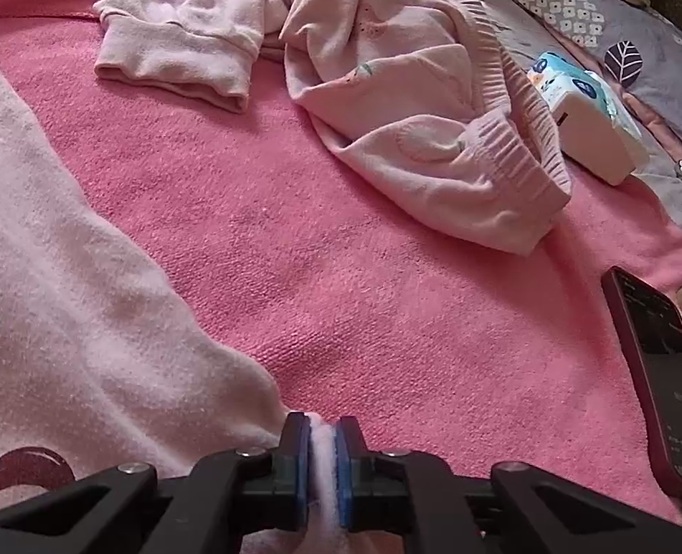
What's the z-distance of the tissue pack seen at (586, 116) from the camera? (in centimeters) Close to 41 centimeters.
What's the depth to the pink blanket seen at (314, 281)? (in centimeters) It's 20 centimeters away.
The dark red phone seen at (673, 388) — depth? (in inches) Around 10 inches.
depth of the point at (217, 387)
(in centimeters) Looks like 14 centimeters.
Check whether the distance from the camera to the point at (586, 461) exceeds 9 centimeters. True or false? True.
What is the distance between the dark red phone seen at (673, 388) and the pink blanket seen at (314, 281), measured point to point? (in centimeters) It comes to 22 centimeters.
